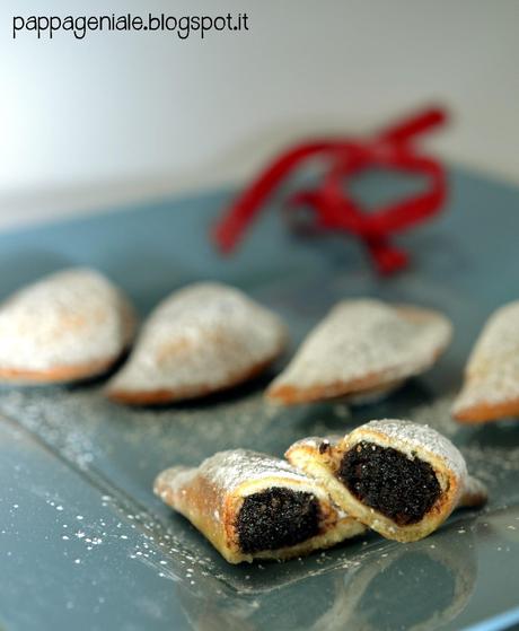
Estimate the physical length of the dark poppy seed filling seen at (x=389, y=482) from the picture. About 2.8 cm.
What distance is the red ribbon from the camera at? Close to 74.6 cm.
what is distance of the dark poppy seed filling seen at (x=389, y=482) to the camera Its depth is about 51.4 cm.
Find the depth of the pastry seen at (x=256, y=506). Close to 51.1 cm.
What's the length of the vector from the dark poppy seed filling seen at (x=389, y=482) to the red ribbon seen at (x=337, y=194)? Roughly 25.1 cm in a straight line.
